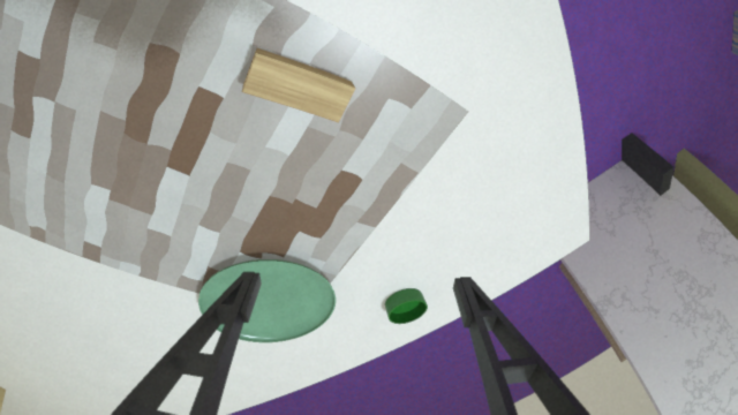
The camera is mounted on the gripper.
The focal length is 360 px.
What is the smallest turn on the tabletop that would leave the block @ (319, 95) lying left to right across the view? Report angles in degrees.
27
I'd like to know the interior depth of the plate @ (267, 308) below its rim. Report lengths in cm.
0.9
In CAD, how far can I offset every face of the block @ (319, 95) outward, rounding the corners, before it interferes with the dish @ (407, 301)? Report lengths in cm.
25.8
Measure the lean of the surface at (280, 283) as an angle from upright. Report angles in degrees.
90
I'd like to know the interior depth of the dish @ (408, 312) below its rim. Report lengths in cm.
1.7
